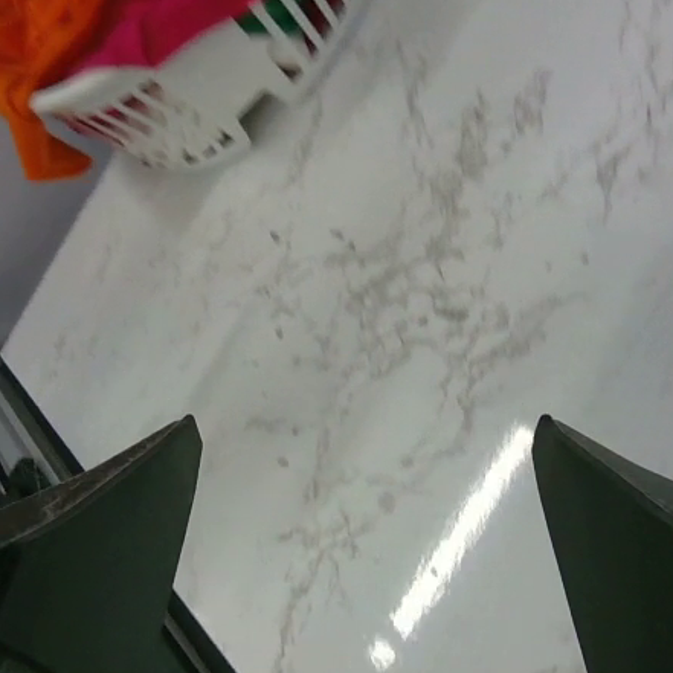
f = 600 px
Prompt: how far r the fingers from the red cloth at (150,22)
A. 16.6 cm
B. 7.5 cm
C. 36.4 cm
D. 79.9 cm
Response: C.

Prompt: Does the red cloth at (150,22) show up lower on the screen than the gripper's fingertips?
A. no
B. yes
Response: A.

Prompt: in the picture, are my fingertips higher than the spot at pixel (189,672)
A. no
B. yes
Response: B.

